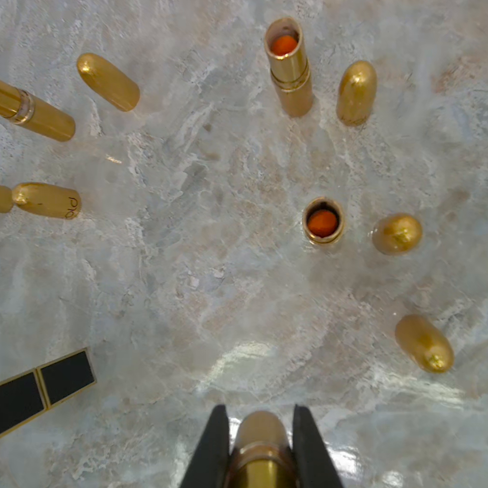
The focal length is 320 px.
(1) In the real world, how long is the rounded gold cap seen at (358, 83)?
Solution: Roughly 35 mm at its longest.
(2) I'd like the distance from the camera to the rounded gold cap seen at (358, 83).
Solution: Maybe 150 mm.
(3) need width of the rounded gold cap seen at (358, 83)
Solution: 18 mm, roughly.
